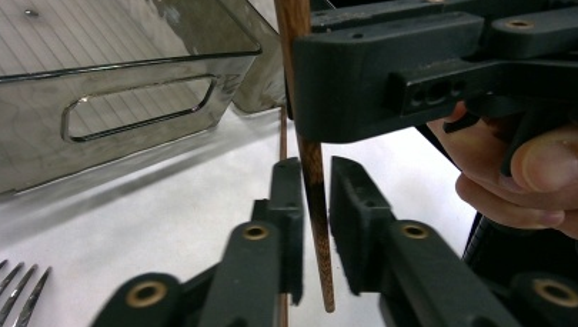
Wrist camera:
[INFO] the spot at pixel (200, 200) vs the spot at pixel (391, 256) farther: the spot at pixel (200, 200)
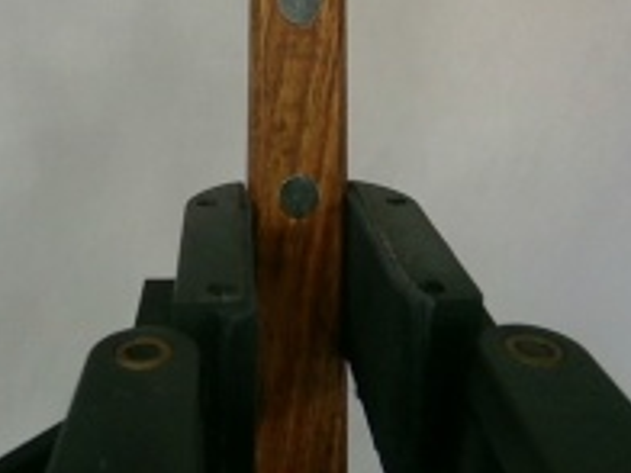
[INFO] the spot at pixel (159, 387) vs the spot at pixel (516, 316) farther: the spot at pixel (516, 316)
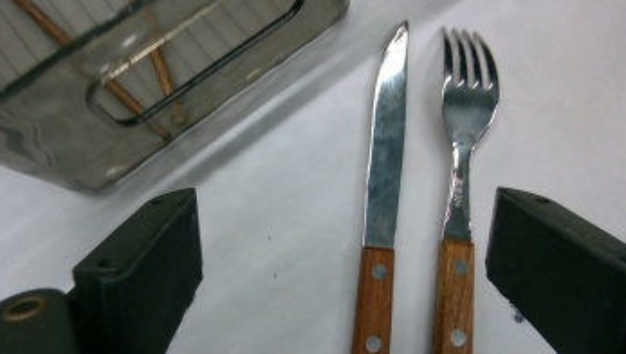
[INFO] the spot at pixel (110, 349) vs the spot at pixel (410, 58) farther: the spot at pixel (410, 58)
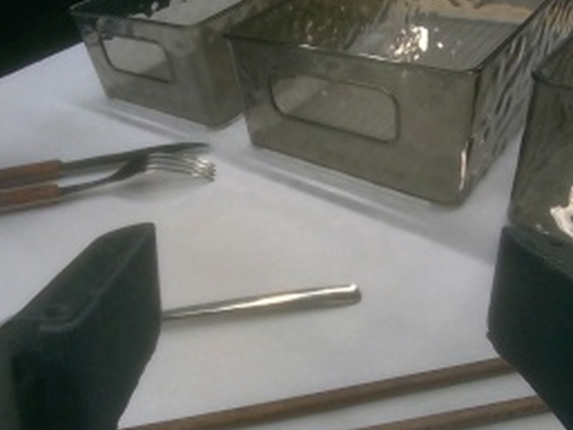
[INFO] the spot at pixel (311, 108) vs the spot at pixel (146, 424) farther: the spot at pixel (311, 108)
